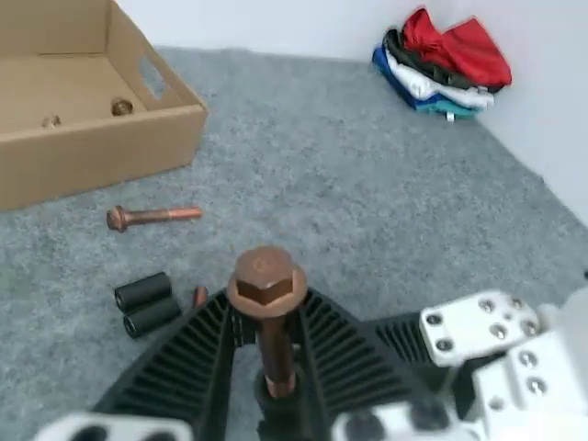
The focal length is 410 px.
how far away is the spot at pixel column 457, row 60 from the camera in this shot 65 cm
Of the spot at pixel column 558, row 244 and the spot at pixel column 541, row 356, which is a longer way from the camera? the spot at pixel column 558, row 244
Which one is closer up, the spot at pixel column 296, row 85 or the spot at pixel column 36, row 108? the spot at pixel column 36, row 108
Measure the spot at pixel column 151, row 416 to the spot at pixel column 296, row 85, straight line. 54 cm
